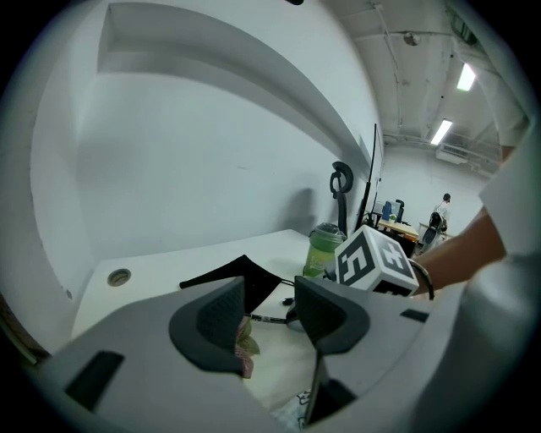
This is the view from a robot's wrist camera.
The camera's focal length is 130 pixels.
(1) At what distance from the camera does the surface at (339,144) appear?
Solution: 0.981m
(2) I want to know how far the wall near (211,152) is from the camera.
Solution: 0.396m
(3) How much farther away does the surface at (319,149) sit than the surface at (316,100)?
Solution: 0.298m
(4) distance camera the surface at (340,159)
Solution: 1.065m
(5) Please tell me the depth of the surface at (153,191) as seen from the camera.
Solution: 0.306m
